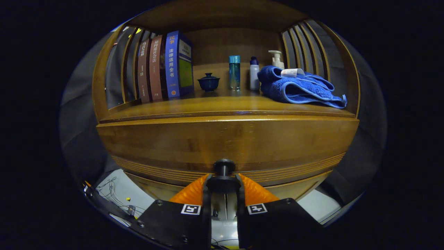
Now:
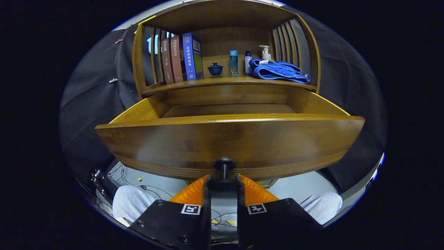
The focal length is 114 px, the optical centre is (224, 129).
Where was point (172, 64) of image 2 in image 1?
[149, 75]
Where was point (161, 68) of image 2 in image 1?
[135, 80]
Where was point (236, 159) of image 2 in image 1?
moved
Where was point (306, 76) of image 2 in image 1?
[343, 98]
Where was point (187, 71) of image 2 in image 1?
[169, 85]
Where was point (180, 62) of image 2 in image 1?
[159, 72]
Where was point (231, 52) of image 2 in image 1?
[231, 59]
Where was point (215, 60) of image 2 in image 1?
[210, 70]
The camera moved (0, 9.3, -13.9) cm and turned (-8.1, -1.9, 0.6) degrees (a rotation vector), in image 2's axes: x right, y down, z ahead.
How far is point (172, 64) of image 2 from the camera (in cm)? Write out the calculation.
In image 1: (149, 75)
Lens distortion: too large to triangulate
Depth ≈ 36.5 cm
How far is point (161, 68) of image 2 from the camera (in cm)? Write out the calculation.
In image 1: (135, 80)
Lens distortion: too large to triangulate
Depth ≈ 35.0 cm
